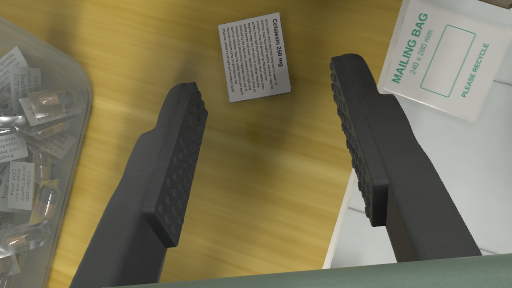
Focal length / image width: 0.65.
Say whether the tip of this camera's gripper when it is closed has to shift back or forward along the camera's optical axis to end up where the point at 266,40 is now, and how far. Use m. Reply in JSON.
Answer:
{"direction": "forward", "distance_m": 0.060}

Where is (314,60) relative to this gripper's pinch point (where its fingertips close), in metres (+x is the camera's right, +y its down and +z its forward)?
(0.030, -0.020, 0.058)

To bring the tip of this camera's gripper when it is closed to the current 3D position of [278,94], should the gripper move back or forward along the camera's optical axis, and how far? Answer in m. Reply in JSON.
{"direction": "forward", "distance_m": 0.060}

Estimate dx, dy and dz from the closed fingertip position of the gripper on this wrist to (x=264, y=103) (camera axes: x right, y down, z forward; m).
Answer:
(0.001, 0.004, 0.063)

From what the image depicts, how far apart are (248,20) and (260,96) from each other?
4.5cm

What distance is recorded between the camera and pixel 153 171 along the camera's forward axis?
8.8cm

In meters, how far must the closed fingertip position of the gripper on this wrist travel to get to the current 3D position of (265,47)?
0.067

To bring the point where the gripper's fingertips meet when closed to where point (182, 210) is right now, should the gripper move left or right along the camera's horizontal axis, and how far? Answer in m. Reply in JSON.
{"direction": "left", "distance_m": 0.024}

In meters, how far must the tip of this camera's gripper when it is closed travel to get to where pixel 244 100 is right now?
0.064

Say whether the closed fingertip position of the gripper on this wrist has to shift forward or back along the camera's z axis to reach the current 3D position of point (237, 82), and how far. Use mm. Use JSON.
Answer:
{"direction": "forward", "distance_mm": 63}

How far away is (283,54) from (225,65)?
3.4cm

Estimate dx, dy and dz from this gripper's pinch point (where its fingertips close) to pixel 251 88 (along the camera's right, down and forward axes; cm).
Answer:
(-0.6, -0.5, 6.2)

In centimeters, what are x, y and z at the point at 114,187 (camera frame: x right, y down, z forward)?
(-8.9, 2.7, 20.9)

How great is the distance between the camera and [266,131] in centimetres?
19.4

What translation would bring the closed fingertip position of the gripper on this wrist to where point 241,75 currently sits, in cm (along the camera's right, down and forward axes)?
(-1.2, -1.2, 6.3)

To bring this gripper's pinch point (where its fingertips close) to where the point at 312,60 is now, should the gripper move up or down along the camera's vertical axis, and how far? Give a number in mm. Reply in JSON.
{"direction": "up", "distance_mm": 20}

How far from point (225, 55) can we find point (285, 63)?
0.036 metres

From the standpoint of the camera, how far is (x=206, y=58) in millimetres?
200

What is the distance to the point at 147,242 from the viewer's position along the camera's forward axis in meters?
0.079

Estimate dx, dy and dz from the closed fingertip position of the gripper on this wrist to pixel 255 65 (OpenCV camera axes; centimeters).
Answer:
(-0.4, -1.8, 6.1)
